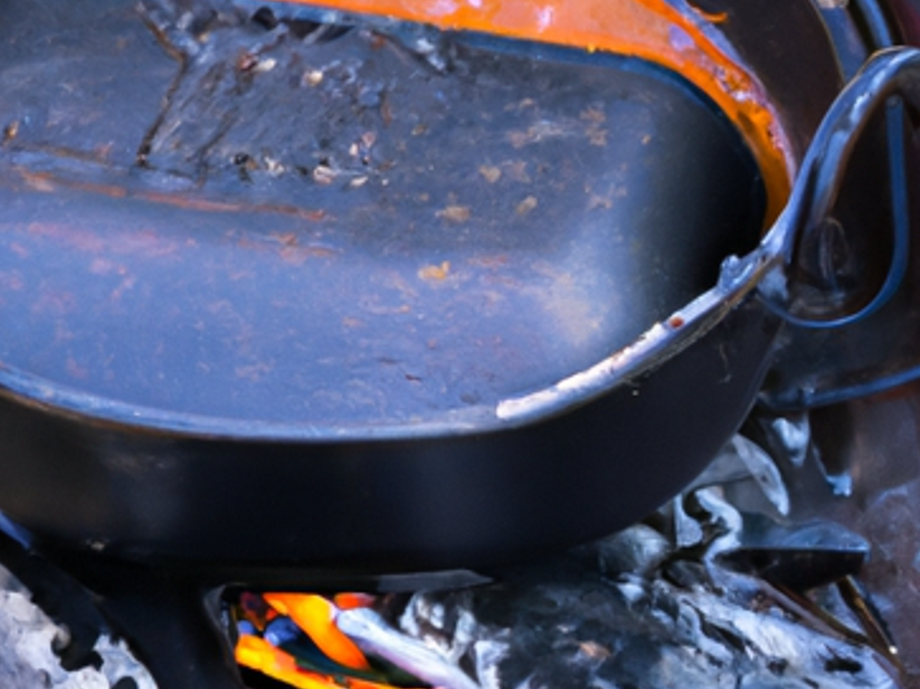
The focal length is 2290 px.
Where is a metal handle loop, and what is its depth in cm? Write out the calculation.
Position in the image: (832, 165)
Edges: (797, 325), (900, 49)
Size in pixels = √((900 - 797)² + (325 - 49)²) = 295 px
True size ≈ 8.0 cm
Depth = focal length · true size / size in pixels = 2290 · 8.0 / 295 = 62.1 cm
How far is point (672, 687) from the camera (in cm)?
70.9
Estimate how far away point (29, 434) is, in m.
0.635
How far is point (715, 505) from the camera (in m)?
0.778
